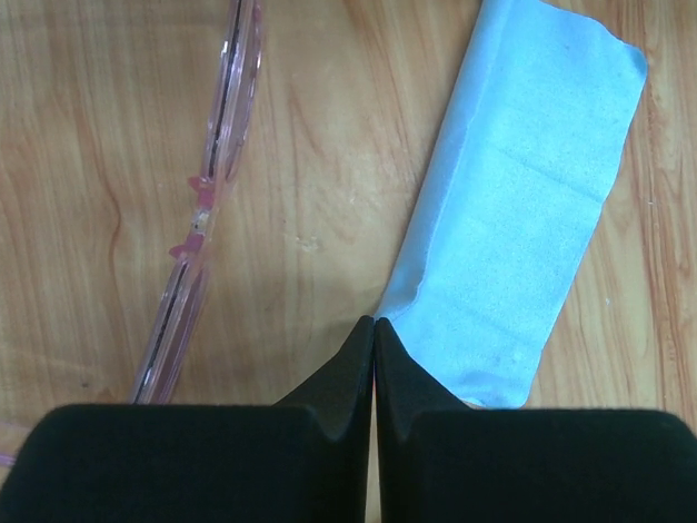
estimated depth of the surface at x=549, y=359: 16.7 centimetres
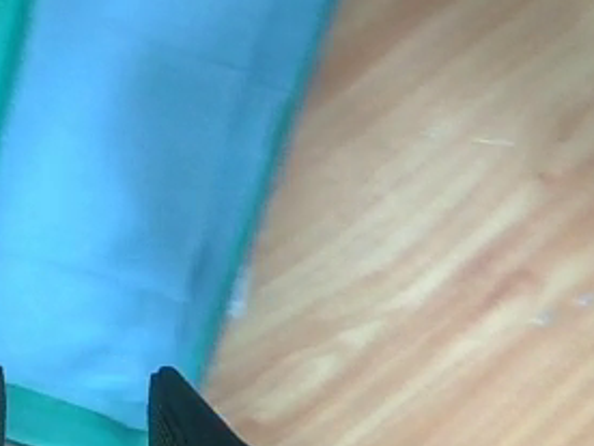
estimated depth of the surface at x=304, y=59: 20.7 centimetres
